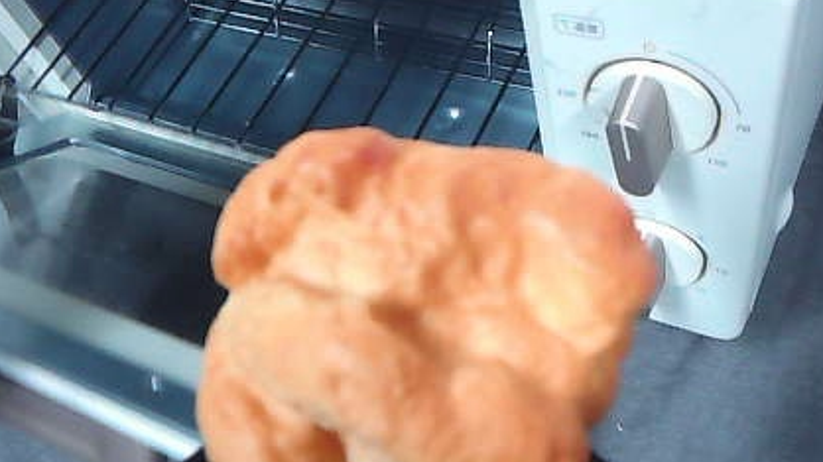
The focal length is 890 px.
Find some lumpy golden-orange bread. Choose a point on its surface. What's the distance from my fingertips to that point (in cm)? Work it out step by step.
Where the fingertips would meet: pixel (394, 452), depth ≈ 12.3 cm
Lumpy golden-orange bread: pixel (418, 341), depth ≈ 9.0 cm
Ahead = object depth − fingertip depth = 9.0 − 12.3 = -3.3 cm
Right of the fingertips ≈ 0.2 cm
Down from the fingertips ≈ -1.9 cm
Distance = √(ahead² + right² + down²) = √((-3.3)² + 0.2² + (-1.9)²) = 3.8 cm
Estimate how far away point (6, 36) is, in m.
0.422
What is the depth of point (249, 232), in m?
0.098
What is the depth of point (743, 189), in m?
0.258
